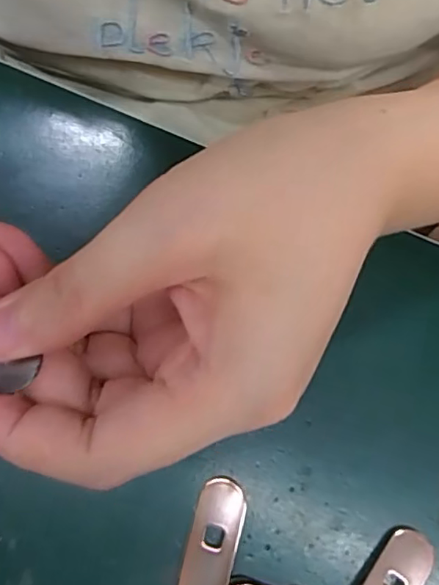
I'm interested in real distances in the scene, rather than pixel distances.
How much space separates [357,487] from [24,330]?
0.544ft

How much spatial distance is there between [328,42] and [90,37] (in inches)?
4.26

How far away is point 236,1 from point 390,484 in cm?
20.3

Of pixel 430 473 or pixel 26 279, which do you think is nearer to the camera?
pixel 26 279

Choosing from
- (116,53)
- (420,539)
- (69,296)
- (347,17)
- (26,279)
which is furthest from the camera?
(116,53)

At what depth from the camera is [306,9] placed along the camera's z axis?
0.206m

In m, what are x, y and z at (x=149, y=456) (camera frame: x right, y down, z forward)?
(-0.016, 0.036, 0.123)

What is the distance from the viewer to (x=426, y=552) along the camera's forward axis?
0.232 metres

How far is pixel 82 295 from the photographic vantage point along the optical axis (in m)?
0.128

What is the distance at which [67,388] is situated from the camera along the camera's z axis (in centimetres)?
14.1

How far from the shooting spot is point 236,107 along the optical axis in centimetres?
31.2

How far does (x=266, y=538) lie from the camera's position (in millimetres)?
232

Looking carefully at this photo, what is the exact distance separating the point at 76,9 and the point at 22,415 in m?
0.188

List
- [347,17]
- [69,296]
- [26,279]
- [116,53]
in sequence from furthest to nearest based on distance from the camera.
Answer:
1. [116,53]
2. [347,17]
3. [26,279]
4. [69,296]

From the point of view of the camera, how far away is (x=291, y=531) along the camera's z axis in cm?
23.3

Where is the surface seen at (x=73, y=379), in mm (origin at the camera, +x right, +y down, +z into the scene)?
(-38, 22, 143)

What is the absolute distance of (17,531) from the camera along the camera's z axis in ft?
0.738

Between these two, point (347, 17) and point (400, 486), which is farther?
point (400, 486)

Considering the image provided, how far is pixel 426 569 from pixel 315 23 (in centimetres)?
21.5

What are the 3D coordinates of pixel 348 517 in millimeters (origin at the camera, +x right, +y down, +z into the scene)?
(52, 91, 236)

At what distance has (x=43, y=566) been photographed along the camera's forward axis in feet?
0.732

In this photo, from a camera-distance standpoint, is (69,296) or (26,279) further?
(26,279)

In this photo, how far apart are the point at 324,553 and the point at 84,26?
0.247 metres
